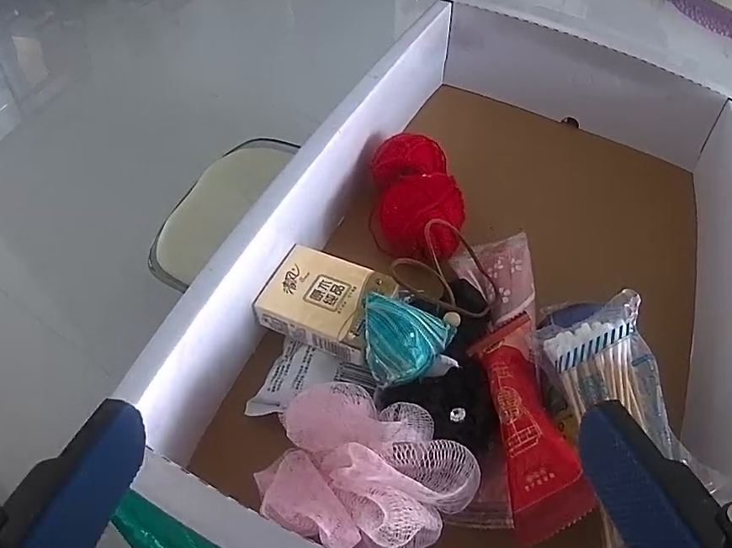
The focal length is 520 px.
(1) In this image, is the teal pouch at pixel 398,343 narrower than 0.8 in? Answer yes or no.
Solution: No.
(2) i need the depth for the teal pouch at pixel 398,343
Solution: 29.1 cm.
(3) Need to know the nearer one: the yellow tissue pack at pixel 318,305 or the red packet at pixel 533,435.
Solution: The red packet.
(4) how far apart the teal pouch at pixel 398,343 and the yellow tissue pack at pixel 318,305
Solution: 6.3 cm.
